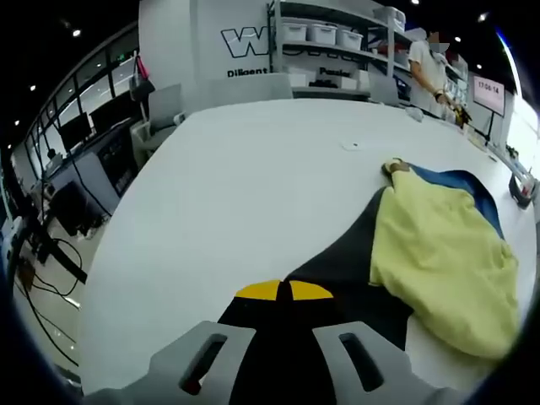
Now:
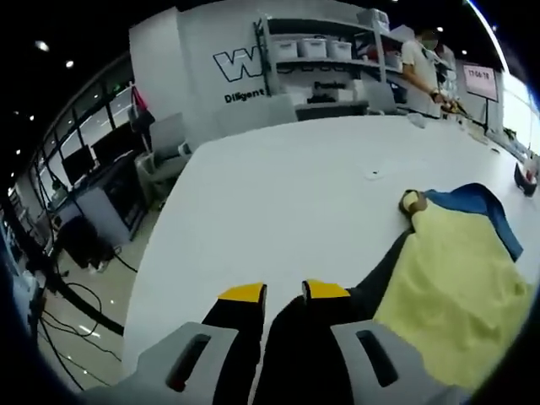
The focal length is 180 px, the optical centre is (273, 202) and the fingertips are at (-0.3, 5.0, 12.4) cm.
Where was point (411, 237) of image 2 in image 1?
[389, 189]
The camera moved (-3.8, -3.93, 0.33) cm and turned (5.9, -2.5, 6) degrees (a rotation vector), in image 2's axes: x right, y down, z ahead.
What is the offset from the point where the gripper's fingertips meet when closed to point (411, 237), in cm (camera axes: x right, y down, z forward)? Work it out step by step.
Match in image 1: (389, 189)
Lens distortion: too large to triangulate
Estimated depth ≈ 16.6 cm
Right of the camera ≈ 16.5 cm
Down from the camera ≈ 4.2 cm
From the fingertips = (right, down, depth) - fingertips = (16.5, 4.2, 16.6) - (-0.3, 5.0, 12.4) = (16.8, -0.8, 4.2) cm
Would the fingertips close on that exact spot? no
